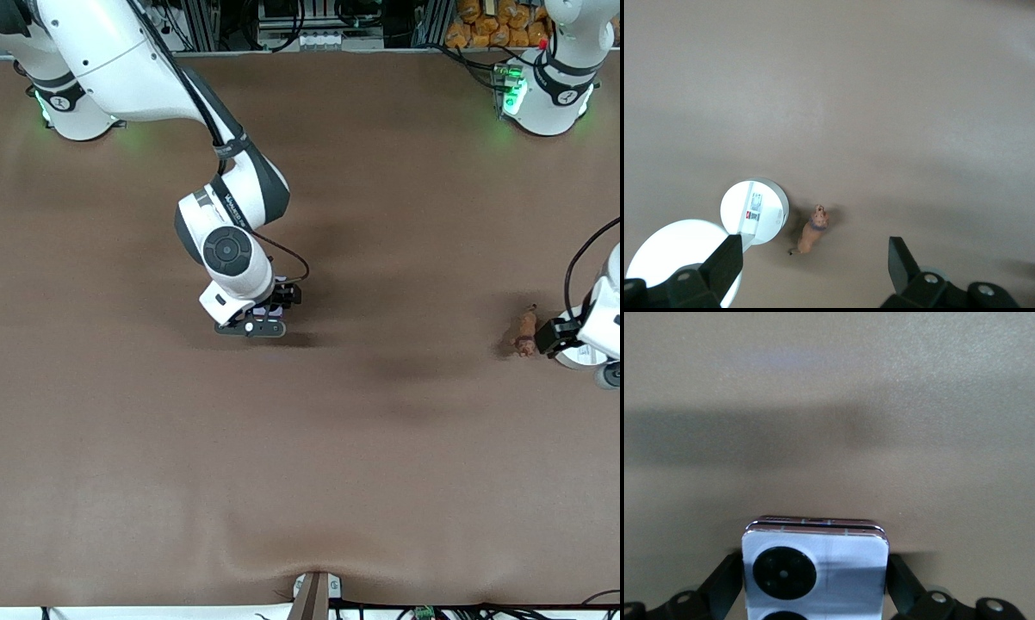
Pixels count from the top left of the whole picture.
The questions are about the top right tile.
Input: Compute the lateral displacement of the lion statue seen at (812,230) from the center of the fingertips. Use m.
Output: Should be 0.021 metres left.
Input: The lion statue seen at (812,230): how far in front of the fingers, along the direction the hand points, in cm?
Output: 23.3 centimetres from the fingertips.
